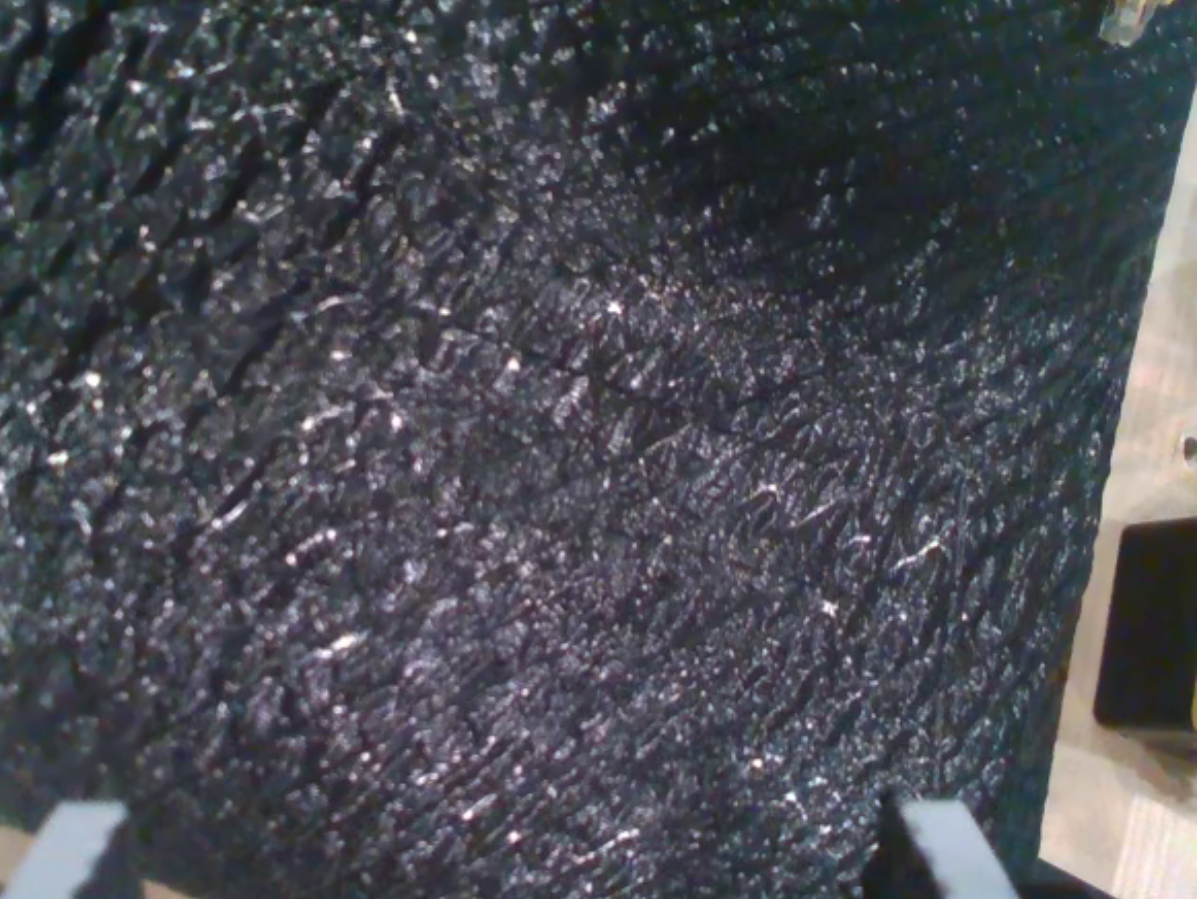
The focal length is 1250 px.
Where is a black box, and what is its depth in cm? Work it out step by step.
Pixel: (1146, 627)
Endpoints: (1145, 522), (1145, 739)
Size in pixels = 739 − 522 = 217 px
True size ≈ 6.8 cm
Distance = focal length × true size / size in pixels = 1250 × 6.8 / 217 = 39.2 cm
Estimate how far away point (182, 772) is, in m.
0.196
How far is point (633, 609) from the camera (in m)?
0.234
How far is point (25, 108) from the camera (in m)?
0.202
